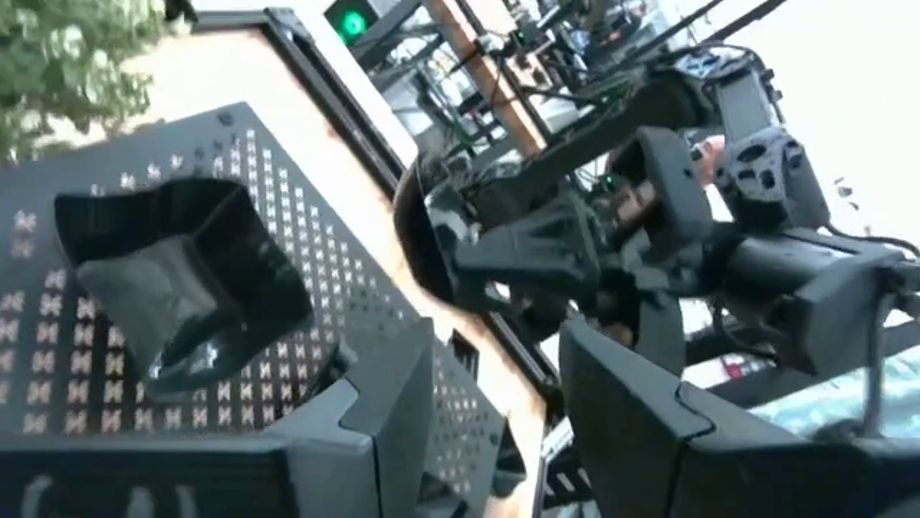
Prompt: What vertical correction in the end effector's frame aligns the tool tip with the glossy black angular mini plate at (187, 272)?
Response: The gripper should go 0.026 m down.

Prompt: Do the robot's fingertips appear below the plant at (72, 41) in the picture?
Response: Yes.

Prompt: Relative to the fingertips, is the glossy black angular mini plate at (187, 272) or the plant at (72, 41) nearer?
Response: It's the glossy black angular mini plate that's closer.

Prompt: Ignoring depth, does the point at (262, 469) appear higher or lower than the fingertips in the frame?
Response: The point at (262, 469) is lower in the frame.

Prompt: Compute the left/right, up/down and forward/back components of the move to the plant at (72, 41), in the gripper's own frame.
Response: It's 0.178 m left, 0.078 m up and 0.121 m forward in the gripper's frame.

